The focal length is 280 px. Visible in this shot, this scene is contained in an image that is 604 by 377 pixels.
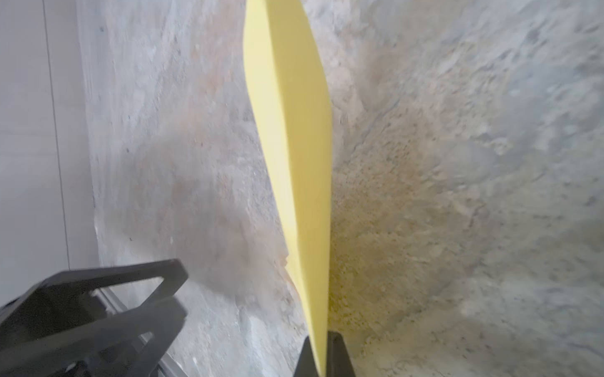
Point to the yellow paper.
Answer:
(288, 95)

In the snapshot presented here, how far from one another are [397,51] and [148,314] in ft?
0.59

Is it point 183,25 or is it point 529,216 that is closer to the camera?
point 529,216

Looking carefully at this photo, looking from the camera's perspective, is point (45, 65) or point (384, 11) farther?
point (45, 65)

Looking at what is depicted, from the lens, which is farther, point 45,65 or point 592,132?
point 45,65

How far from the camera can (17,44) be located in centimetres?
59.1

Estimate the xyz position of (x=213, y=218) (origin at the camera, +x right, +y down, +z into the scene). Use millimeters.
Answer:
(-69, 22, 230)

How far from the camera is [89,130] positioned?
588 mm

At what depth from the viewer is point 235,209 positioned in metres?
0.20

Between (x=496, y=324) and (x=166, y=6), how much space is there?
32.7cm

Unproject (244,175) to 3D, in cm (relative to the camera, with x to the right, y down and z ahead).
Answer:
(-3.8, -0.8, 19.3)

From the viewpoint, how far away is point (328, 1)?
5.14 inches

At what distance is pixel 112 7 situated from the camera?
396 millimetres

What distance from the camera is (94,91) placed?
52.9cm

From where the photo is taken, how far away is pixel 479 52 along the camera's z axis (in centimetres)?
8.7

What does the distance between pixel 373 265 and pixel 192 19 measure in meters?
0.23

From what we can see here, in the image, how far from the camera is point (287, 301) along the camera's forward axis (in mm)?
168

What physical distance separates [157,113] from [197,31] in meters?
0.11
